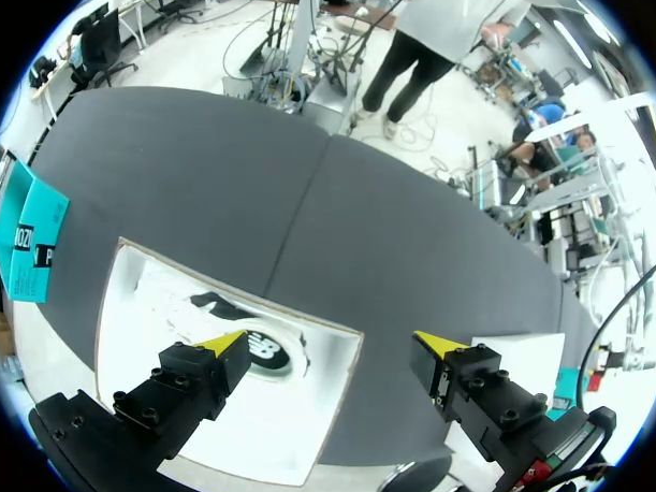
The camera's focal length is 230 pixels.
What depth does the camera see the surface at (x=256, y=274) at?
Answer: In camera coordinates, the surface at (x=256, y=274) has a depth of 0.360 m.
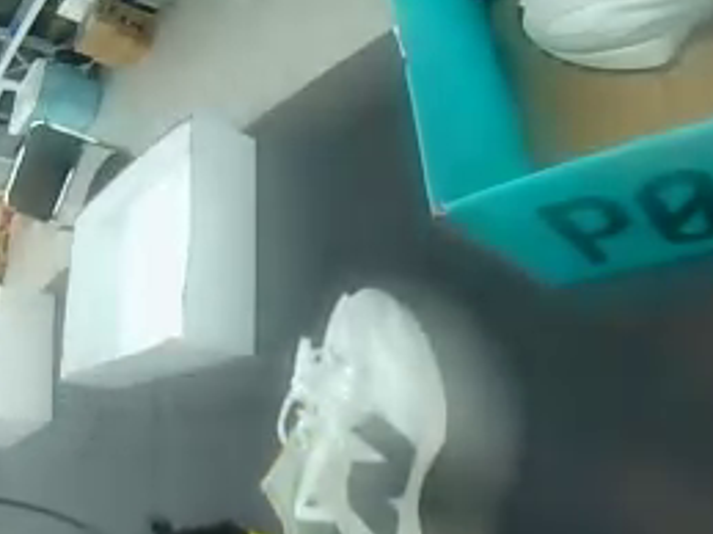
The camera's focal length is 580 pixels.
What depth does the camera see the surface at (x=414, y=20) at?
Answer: In camera coordinates, the surface at (x=414, y=20) has a depth of 0.389 m.
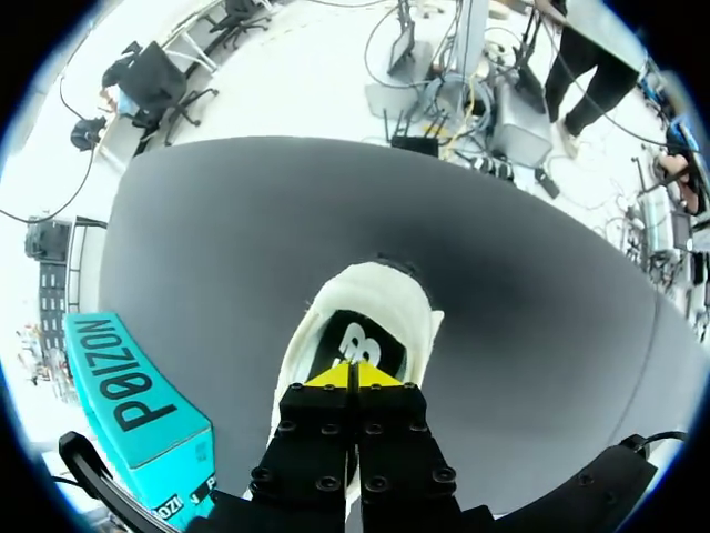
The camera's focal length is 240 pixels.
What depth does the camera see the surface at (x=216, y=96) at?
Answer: In camera coordinates, the surface at (x=216, y=96) has a depth of 1.322 m.
